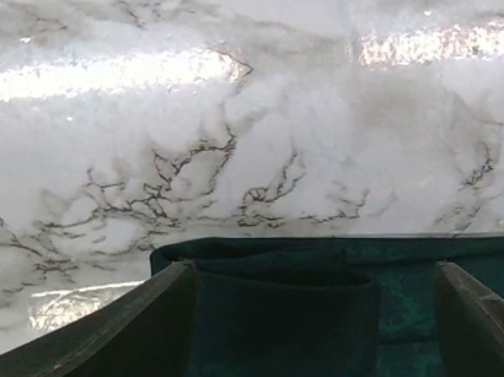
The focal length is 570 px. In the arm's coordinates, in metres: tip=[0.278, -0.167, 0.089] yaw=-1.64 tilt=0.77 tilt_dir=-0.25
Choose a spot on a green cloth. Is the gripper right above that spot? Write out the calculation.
Green cloth: pixel (314, 329)
Spot straight below the gripper: (288, 230)
Error right in the picture ≈ 0.005 m
Error up in the picture ≈ -0.026 m
Picture right, in the arm's axes = (cos(yaw), sin(yaw)) = (cos(-1.64), sin(-1.64)) = (-0.069, -0.998)
Picture up, in the arm's axes = (-sin(yaw), cos(yaw)) = (0.998, -0.069)
Move = error right × picture right + error up × picture up = 0.005 × (-0.069, -0.998) + (-0.026) × (0.998, -0.069) = (-0.026, -0.003) m
Goal = tip + move = (0.278, -0.167) + (-0.026, -0.003) = (0.252, -0.170) m
Distance to move = √((-0.026)² + (-0.003)²) = 0.026 m
Lined up (within 0.02 m)? 0.026 ≥ 0.02, so no
